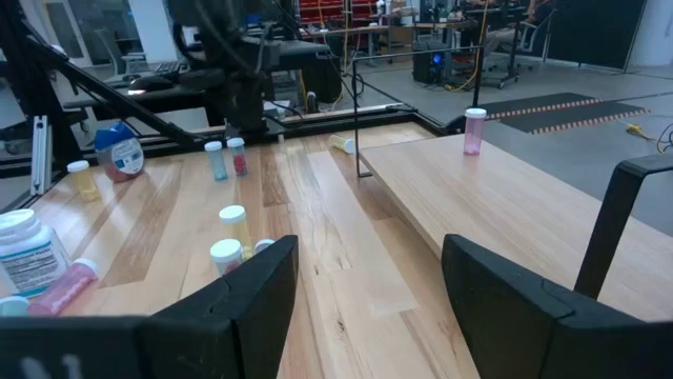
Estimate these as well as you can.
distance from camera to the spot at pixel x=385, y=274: 34 centimeters
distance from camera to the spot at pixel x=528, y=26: 487 centimeters
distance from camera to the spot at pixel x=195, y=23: 43 centimeters
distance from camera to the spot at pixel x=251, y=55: 50 centimeters
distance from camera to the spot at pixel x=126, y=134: 58 centimeters
